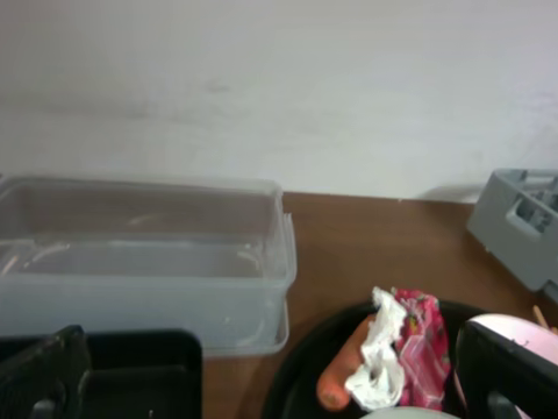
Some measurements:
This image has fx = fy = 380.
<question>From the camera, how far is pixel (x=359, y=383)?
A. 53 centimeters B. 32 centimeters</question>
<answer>B.</answer>
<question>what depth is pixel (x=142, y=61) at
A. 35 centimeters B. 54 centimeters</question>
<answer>B.</answer>
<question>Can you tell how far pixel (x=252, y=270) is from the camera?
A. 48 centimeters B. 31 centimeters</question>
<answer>A.</answer>
